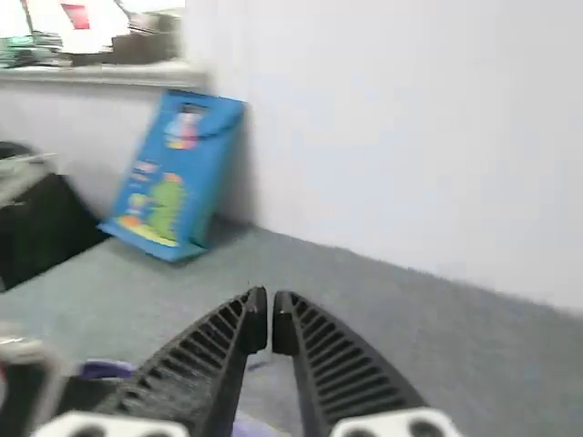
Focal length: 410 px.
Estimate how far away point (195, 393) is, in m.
0.084
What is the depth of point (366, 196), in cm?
56.0
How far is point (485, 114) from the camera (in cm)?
43.0
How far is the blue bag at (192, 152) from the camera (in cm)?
62.6
